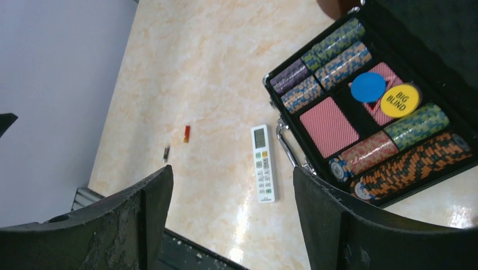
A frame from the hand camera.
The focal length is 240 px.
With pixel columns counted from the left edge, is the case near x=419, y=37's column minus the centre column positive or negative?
Positive.
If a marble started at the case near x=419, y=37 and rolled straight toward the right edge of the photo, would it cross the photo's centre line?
No.
